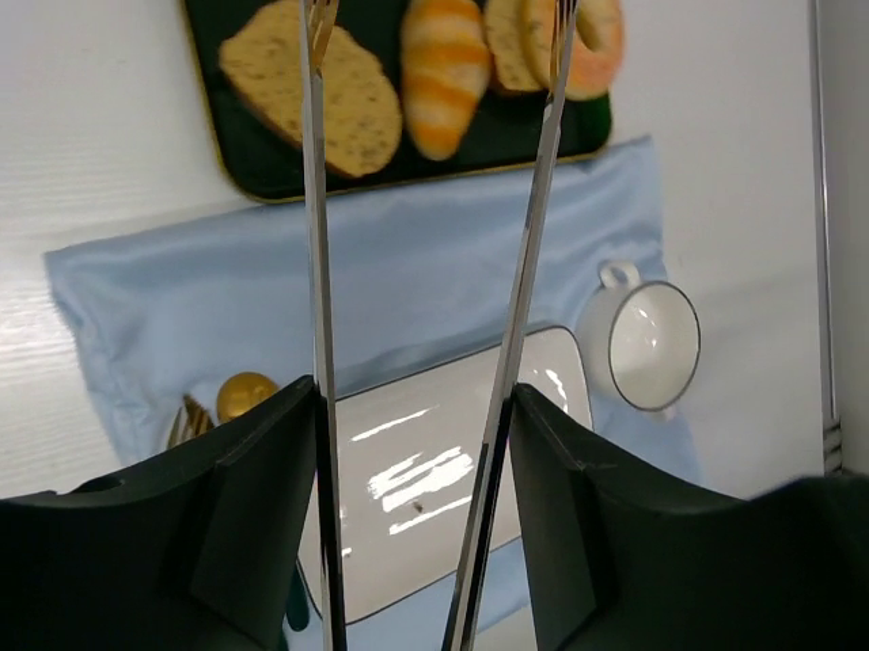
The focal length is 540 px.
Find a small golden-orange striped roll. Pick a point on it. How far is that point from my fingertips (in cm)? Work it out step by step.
Where the fingertips would meet: at (412, 390), depth ≈ 14.9 cm
Small golden-orange striped roll: at (444, 53), depth ≈ 34.8 cm
Ahead = object depth - fingertip depth = 34.8 - 14.9 = 19.9 cm
Right of the fingertips ≈ 1.3 cm
Down from the fingertips ≈ -19.9 cm
Total distance = √(ahead² + right² + down²) = √(19.9² + 1.3² + (-19.9)²) = 28.2 cm
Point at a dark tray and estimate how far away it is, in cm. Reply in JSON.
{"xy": [261, 163], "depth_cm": 33.1}
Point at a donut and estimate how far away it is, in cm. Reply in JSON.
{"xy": [599, 48], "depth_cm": 37.5}
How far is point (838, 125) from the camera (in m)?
0.62
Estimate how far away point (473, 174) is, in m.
0.38
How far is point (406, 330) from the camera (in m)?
0.39
